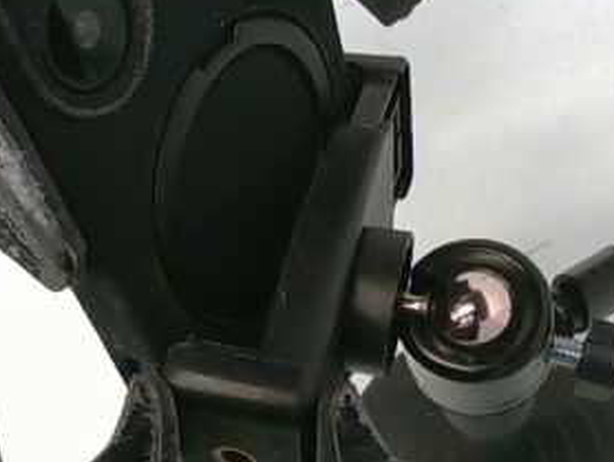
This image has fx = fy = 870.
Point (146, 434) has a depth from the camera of 0.109 m.
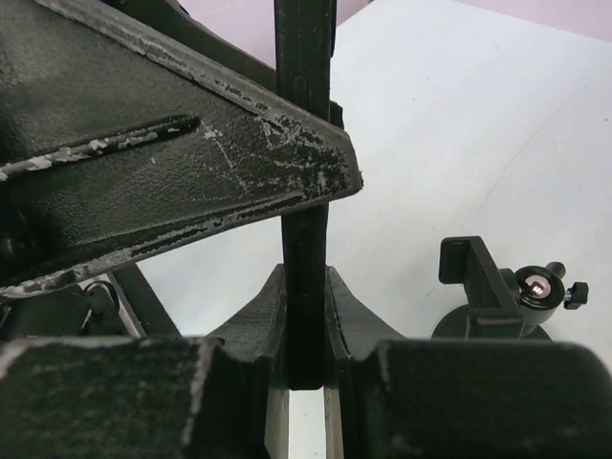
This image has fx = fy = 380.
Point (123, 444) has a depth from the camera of 0.029 m.
